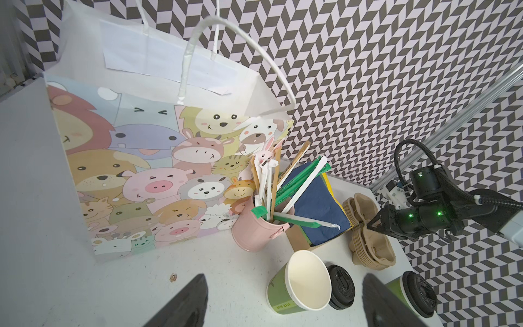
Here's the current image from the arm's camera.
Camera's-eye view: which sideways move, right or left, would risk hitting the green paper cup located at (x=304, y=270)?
right
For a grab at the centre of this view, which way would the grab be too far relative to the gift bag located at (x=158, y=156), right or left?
right
